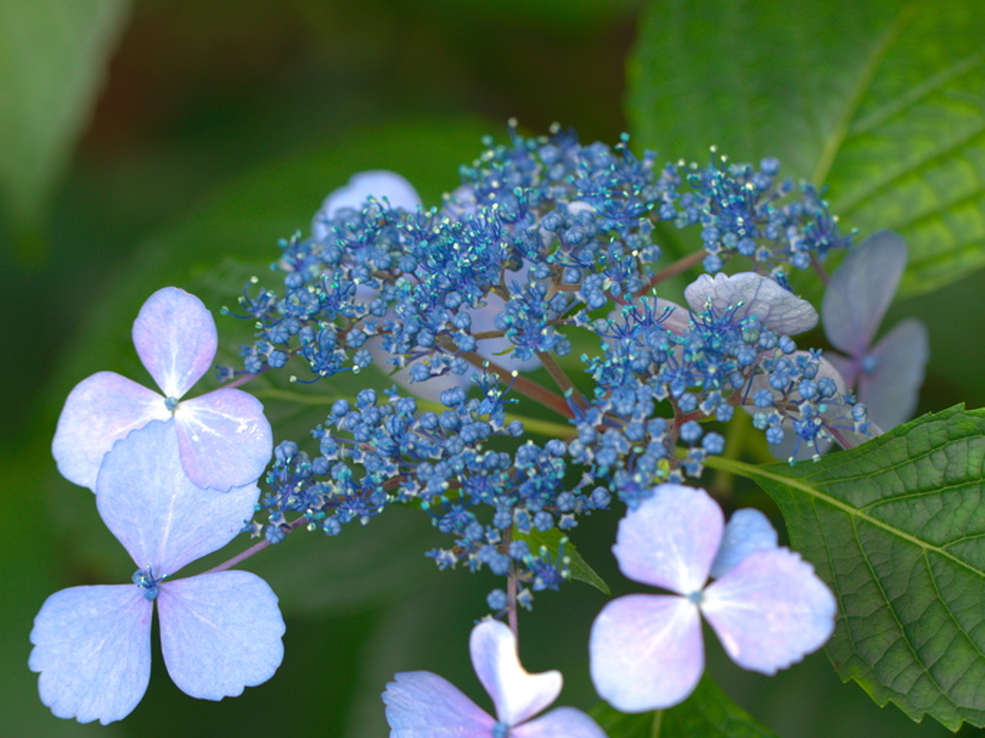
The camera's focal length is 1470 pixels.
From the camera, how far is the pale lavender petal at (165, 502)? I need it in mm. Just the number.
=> 179
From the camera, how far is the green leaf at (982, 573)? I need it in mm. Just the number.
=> 176
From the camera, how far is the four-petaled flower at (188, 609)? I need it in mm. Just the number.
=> 176
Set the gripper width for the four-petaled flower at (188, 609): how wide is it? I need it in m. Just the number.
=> 0.028
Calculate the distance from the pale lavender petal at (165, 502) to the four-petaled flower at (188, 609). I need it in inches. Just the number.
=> 0.5
